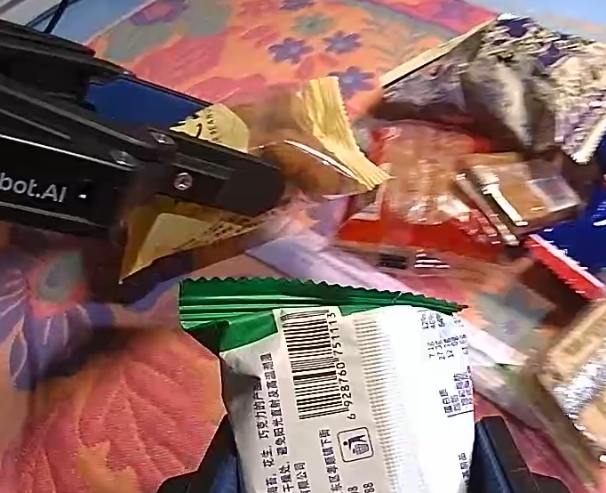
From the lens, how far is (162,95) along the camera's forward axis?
0.19m

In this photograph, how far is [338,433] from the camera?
10.0cm

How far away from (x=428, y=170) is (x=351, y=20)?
180 mm

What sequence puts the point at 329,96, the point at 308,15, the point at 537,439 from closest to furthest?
the point at 537,439
the point at 329,96
the point at 308,15

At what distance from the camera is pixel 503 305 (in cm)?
20.4

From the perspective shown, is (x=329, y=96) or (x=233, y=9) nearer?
(x=329, y=96)

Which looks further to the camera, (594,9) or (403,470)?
(594,9)

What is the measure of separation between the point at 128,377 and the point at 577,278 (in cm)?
17.3

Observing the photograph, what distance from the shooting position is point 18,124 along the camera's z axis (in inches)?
3.98

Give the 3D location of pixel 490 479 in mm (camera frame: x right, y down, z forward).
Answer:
(35, 44, 93)

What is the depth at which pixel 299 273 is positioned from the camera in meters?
0.22

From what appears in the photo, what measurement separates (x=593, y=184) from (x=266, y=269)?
14.2 cm

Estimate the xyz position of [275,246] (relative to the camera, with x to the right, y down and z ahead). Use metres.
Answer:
(-0.012, 0.000, 0.229)

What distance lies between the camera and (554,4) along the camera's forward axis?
0.38 metres

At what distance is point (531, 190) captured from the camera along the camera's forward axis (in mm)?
206

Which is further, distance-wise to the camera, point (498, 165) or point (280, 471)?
point (498, 165)

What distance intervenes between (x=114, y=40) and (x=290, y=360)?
0.33 meters

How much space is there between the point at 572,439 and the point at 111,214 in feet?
0.49

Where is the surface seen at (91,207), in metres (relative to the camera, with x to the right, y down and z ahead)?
(-0.046, -0.009, 0.111)

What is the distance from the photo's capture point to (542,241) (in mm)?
191

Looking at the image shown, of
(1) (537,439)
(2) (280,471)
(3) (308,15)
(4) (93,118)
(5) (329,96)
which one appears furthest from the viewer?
(3) (308,15)

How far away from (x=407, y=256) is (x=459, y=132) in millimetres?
70

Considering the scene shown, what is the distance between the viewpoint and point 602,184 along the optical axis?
0.20 metres
